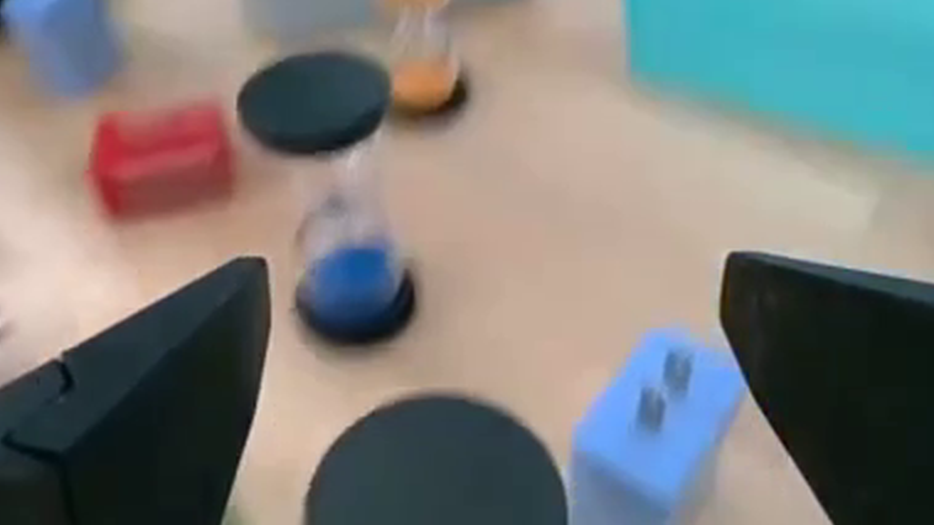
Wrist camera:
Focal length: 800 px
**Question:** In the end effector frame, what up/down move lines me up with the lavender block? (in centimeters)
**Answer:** Down: 7.5 cm

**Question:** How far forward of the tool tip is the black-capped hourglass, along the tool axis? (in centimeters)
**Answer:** Approx. 1.5 cm

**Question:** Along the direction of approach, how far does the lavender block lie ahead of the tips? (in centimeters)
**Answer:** Approx. 6.7 cm

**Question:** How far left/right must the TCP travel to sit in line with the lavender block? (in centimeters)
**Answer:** Right: 4.5 cm

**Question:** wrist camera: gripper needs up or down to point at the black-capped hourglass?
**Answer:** Down

